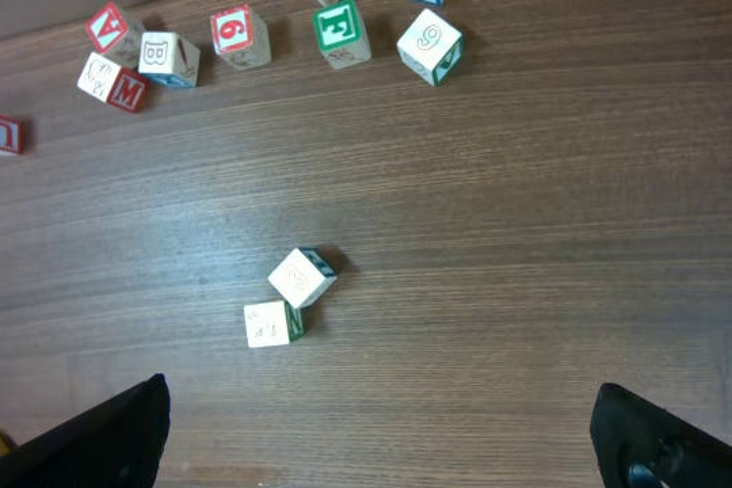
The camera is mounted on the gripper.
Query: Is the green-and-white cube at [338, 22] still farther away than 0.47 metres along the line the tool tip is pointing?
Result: nope
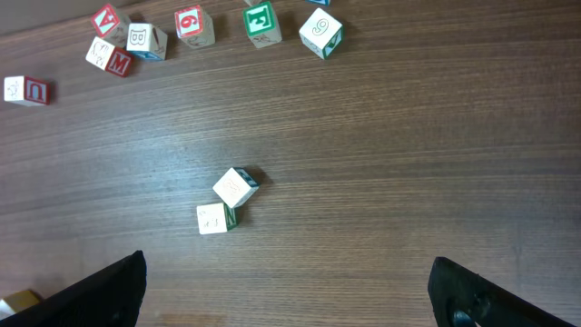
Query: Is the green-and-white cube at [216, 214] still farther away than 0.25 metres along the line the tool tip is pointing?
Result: nope
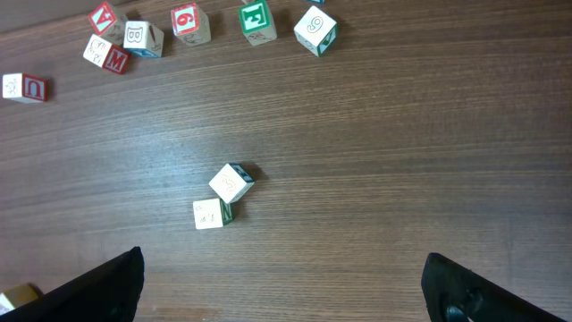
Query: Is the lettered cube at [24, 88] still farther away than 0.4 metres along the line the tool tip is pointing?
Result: nope
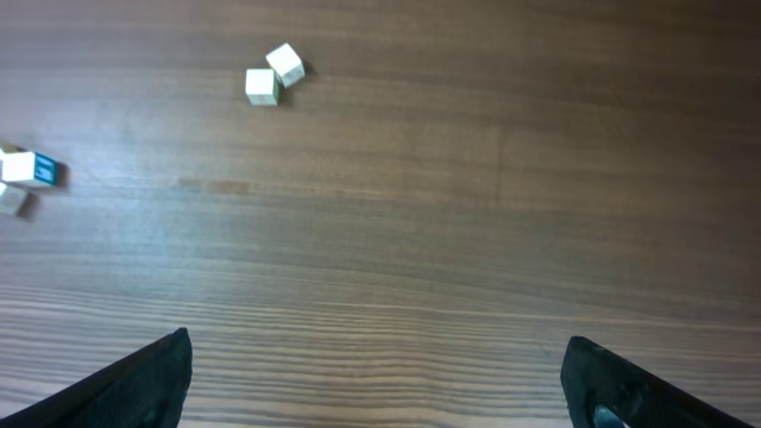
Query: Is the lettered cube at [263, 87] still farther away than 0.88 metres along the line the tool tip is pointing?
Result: nope
